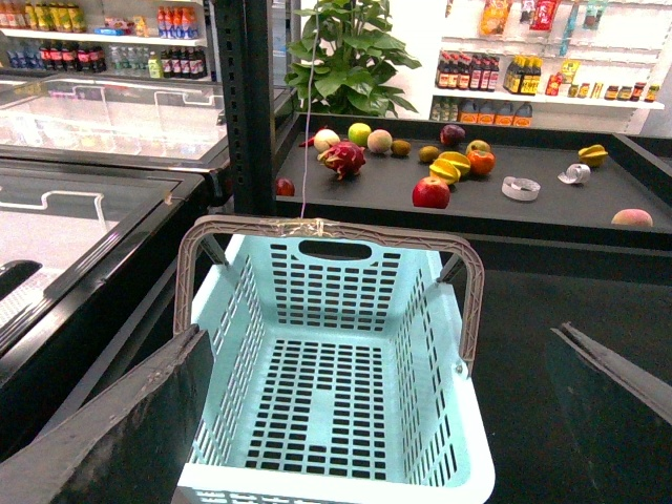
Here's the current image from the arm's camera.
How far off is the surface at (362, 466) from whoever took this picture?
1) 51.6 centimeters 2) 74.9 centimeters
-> 1) 51.6 centimeters
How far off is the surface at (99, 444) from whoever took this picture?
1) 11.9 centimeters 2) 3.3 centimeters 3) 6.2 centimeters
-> 3) 6.2 centimeters
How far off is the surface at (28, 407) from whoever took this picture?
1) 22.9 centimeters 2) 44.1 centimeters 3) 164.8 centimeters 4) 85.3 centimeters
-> 2) 44.1 centimeters
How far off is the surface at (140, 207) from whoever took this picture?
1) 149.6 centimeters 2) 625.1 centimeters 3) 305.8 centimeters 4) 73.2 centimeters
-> 4) 73.2 centimeters
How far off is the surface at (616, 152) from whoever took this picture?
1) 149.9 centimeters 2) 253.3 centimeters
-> 1) 149.9 centimeters
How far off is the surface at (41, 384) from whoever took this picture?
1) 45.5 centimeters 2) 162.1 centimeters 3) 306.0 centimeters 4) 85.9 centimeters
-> 1) 45.5 centimeters
